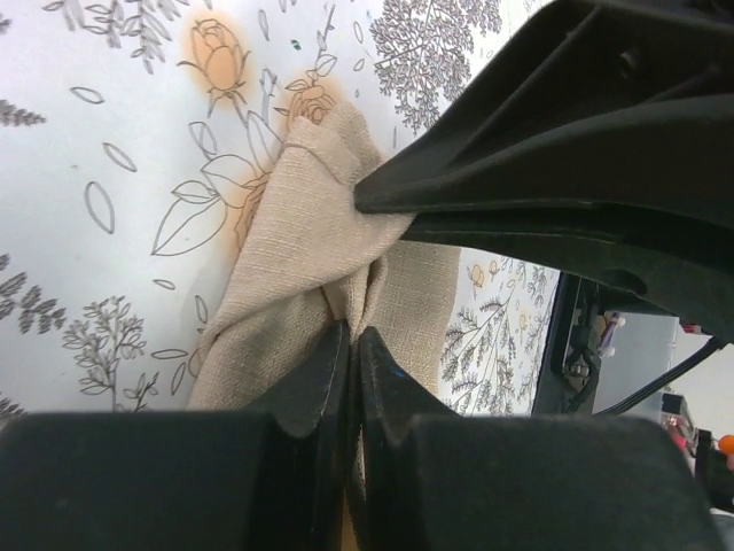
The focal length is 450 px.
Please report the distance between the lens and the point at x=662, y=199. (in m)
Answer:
0.074 m or so.
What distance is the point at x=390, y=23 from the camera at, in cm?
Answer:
18.4 cm from the camera.
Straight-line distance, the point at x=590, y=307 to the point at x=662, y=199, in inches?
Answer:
Straight line: 12.8 in.
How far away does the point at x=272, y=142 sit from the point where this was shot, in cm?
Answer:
The camera is 14.3 cm from the point at x=272, y=142.
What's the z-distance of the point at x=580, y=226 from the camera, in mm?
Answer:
Approximately 95 mm.
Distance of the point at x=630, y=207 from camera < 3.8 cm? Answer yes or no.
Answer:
No.
